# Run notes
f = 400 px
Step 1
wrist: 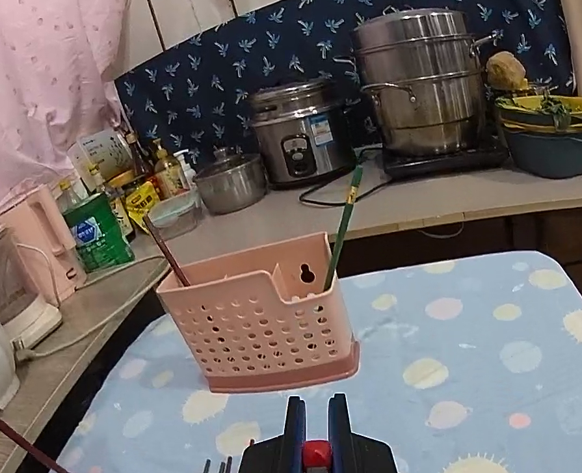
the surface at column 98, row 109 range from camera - 1205 mm.
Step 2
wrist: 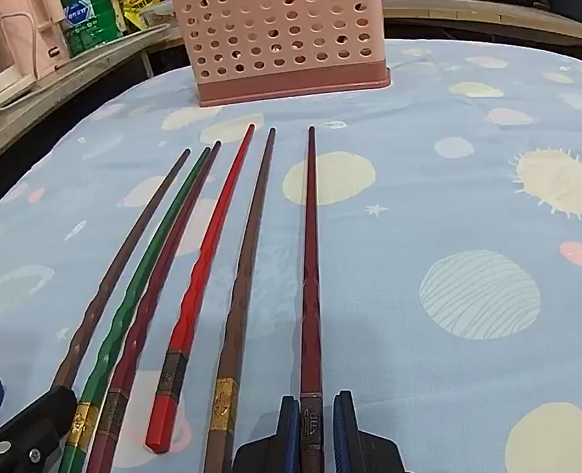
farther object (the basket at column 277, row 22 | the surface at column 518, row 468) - The basket at column 277, row 22.
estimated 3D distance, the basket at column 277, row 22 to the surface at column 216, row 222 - 209 mm.
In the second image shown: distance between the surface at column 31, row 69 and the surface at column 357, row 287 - 757 mm.
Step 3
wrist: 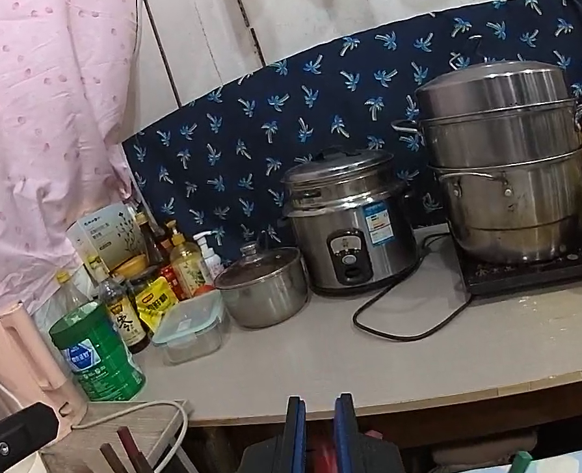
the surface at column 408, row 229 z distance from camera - 784 mm.
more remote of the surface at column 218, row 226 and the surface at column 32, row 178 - The surface at column 218, row 226.
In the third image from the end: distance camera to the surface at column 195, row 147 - 1364 mm.
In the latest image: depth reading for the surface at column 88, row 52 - 944 mm.
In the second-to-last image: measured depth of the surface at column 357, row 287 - 160 mm.
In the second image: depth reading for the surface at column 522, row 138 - 233 mm.
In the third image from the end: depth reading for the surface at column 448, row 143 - 812 mm.
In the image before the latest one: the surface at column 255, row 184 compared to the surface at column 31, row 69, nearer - The surface at column 255, row 184.
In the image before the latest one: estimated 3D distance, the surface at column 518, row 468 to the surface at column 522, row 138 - 215 mm.
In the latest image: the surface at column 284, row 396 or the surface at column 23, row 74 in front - The surface at column 284, row 396.
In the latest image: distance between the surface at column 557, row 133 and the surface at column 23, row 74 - 1131 mm.
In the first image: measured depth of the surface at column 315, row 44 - 1104 mm.
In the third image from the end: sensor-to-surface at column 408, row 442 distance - 304 mm.
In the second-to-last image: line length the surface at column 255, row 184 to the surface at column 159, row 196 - 66 mm.
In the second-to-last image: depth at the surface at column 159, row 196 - 252 mm.
